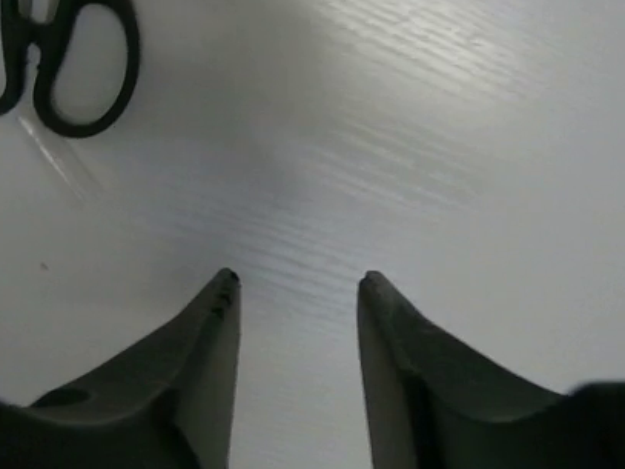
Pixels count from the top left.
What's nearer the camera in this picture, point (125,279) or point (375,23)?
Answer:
Point (375,23)
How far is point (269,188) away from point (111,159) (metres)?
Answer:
0.049 meters
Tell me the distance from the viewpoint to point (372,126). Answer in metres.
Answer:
0.184 meters
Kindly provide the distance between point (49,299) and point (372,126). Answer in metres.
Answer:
0.120 meters
